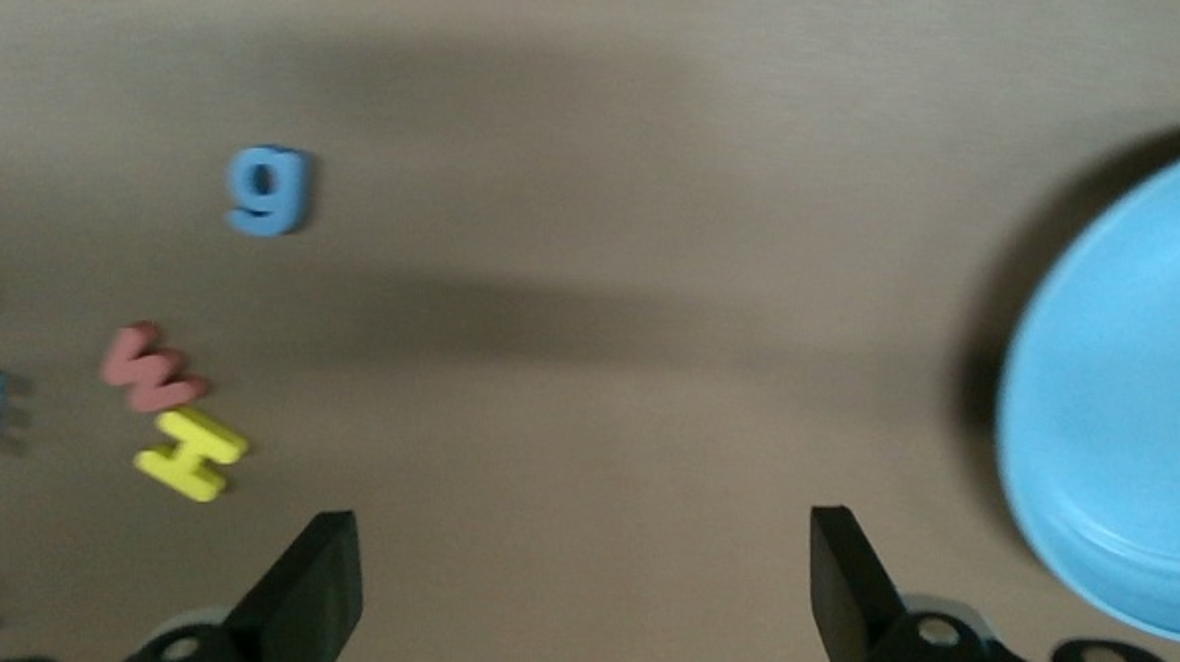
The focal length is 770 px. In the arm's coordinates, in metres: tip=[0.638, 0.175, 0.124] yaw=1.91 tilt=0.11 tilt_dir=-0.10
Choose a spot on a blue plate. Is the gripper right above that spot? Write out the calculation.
Blue plate: at (1169, 413)
Going straight down, the gripper lands at: (620, 325)
Gap right in the image ≈ 0.209 m
Gap up in the image ≈ -0.037 m
Image right, in the arm's axes = (cos(yaw), sin(yaw)) = (cos(1.91), sin(1.91)) = (-0.333, 0.943)
Image up, in the arm's axes = (-sin(yaw), cos(yaw)) = (-0.943, -0.333)
Move = gap right × image right + gap up × image up = 0.209 × (-0.333, 0.943) + (-0.037) × (-0.943, -0.333) = (-0.035, 0.209) m
New position = tip + move = (0.638, 0.175) + (-0.035, 0.209) = (0.603, 0.384) m
Distance to move = √((-0.035)² + 0.209²) = 0.212 m
Lined up (within 0.02 m)? 0.212 ≥ 0.02, so no
